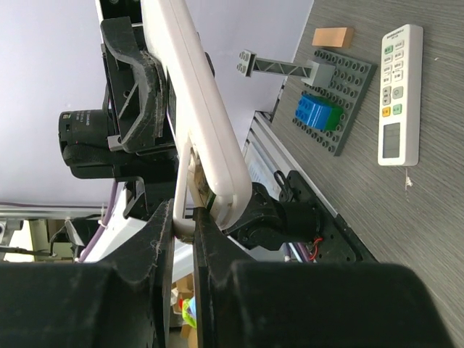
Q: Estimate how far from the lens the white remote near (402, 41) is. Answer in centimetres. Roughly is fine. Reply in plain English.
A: The estimated depth of the white remote near (402, 41) from the camera is 33 cm.
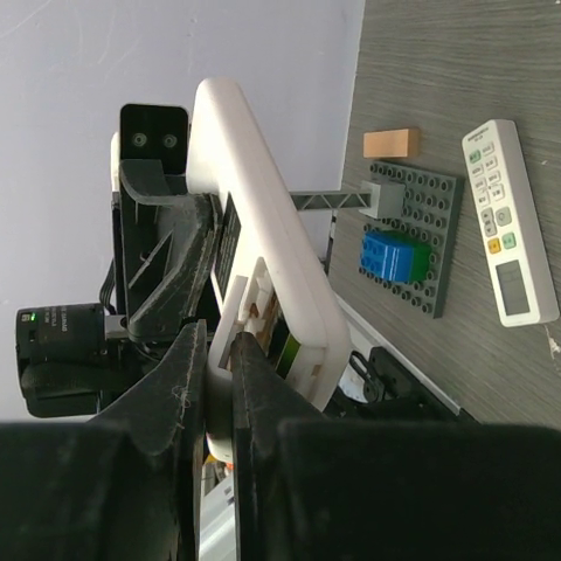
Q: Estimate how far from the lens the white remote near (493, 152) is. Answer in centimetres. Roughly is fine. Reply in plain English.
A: The estimated depth of the white remote near (493, 152) from the camera is 36 cm.
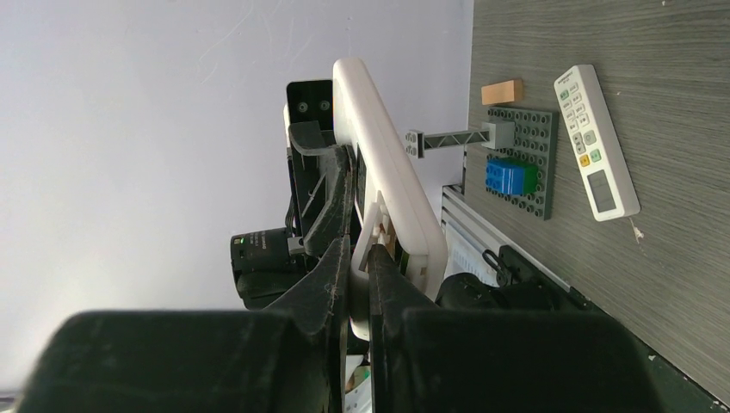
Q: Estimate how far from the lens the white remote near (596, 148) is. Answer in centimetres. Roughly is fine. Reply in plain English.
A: The estimated depth of the white remote near (596, 148) from the camera is 34 cm.
